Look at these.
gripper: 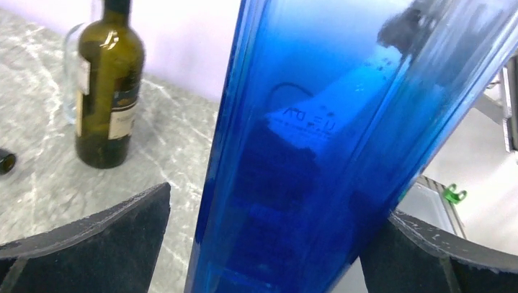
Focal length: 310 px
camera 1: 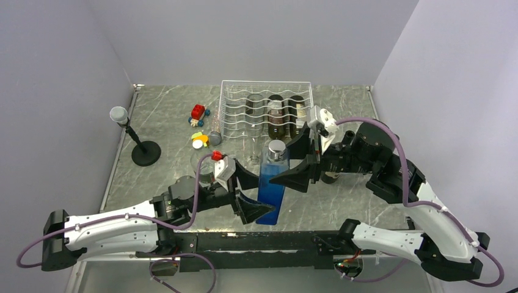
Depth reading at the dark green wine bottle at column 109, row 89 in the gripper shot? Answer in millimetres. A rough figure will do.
The estimated depth of the dark green wine bottle at column 109, row 89 in the gripper shot from the camera is 391 millimeters.
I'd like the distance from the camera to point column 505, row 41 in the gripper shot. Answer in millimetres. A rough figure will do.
The camera's distance to point column 505, row 41 in the gripper shot comes out to 63 millimeters.
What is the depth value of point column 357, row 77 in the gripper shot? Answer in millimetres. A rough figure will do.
Looking through the camera, point column 357, row 77 in the gripper shot is about 74 millimeters away.
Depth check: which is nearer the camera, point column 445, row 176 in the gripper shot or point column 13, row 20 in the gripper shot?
Looking at point column 445, row 176 in the gripper shot and point column 13, row 20 in the gripper shot, the camera sits closer to point column 13, row 20 in the gripper shot.
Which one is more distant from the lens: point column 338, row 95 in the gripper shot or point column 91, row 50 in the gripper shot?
Of point column 338, row 95 in the gripper shot and point column 91, row 50 in the gripper shot, the one sitting further away is point column 91, row 50 in the gripper shot.
